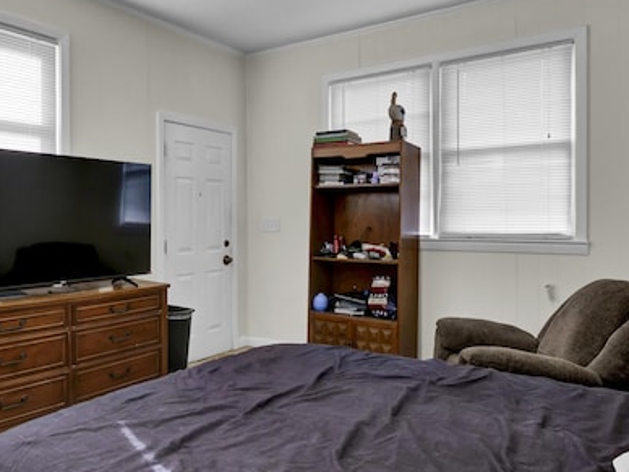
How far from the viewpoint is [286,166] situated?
4862 mm

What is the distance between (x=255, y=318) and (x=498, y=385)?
11.2 ft

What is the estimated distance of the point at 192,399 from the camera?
167cm

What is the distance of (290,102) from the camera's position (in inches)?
190

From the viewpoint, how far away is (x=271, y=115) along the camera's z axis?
495cm

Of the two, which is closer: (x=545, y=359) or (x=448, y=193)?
(x=545, y=359)

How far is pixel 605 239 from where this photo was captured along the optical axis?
360 centimetres

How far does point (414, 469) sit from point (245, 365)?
946 millimetres

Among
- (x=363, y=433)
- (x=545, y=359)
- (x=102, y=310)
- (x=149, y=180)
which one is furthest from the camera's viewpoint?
(x=149, y=180)

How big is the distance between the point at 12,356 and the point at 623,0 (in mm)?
4181

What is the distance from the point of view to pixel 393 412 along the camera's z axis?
63.8 inches

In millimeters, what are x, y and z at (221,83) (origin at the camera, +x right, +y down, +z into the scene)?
(-860, -1397, 4833)

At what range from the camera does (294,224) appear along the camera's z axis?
15.9 ft

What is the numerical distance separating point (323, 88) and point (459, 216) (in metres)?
1.62

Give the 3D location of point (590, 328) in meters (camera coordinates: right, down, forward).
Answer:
(1.38, 0.46, 2.80)

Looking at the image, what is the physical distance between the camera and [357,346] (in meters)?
4.02

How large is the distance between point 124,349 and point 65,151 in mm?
1388

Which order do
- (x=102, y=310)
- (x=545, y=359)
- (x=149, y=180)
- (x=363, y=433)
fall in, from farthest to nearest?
1. (x=149, y=180)
2. (x=102, y=310)
3. (x=545, y=359)
4. (x=363, y=433)

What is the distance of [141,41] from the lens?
159 inches

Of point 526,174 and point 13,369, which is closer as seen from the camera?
point 13,369

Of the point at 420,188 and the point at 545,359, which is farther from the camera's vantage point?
the point at 420,188

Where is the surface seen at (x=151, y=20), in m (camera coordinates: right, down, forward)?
(-1.29, -1.70, 4.11)

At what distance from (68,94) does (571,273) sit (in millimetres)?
3580
